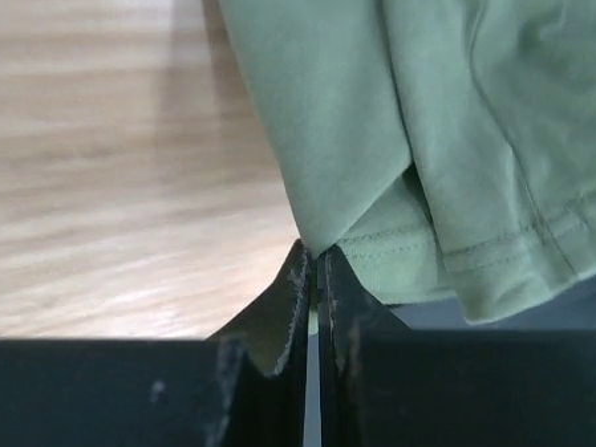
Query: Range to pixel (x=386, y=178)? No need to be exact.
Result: 17 cm
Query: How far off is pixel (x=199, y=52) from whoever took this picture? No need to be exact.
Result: 17 cm
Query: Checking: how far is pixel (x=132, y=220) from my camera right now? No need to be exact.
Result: 18 cm
